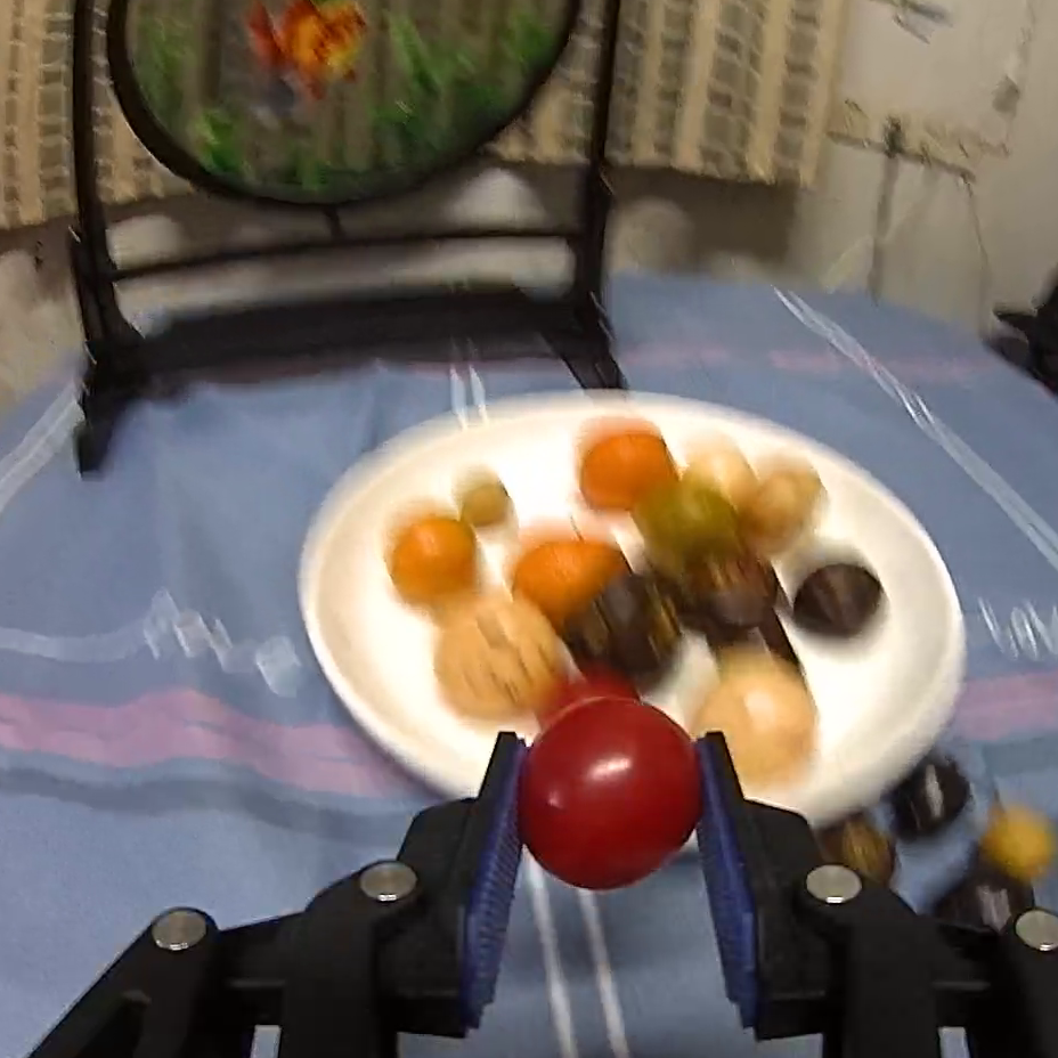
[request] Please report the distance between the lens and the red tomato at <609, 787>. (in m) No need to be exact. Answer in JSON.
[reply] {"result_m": 0.10}
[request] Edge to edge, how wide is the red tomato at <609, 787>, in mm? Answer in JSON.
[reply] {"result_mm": 29}
